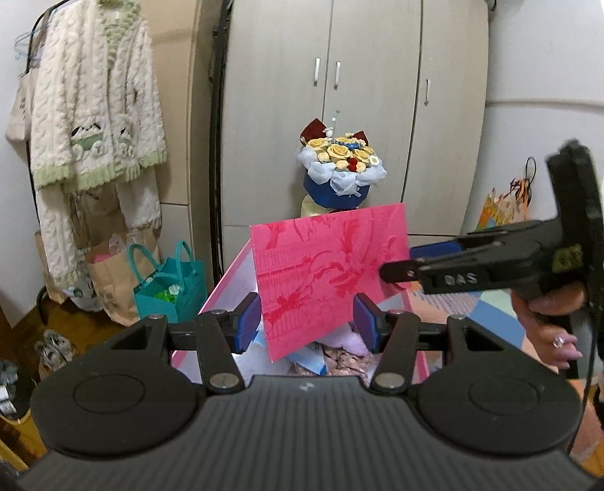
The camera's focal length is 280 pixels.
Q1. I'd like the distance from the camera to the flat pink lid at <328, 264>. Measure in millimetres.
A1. 197

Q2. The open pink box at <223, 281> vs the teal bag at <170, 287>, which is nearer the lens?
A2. open pink box

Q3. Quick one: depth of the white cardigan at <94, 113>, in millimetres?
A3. 592

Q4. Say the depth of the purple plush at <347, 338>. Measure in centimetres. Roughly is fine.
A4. 28

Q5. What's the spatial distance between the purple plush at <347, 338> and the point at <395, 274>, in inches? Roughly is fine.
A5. 4

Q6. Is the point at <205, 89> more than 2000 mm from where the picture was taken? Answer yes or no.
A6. No.

